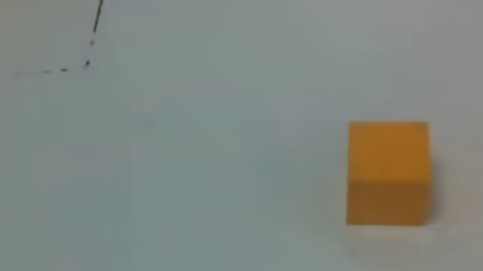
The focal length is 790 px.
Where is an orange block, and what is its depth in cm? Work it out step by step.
Location: (389, 156)
Opposite edges: (389, 123), (389, 224)
Size in pixels = 224 - 123 = 101 px
True size ≈ 5.0 cm
Distance from the camera = focal length · true size / size in pixels = 790 · 5.0 / 101 = 39.1 cm
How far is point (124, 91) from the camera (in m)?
0.487
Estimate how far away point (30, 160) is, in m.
0.463
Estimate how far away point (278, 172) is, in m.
0.432
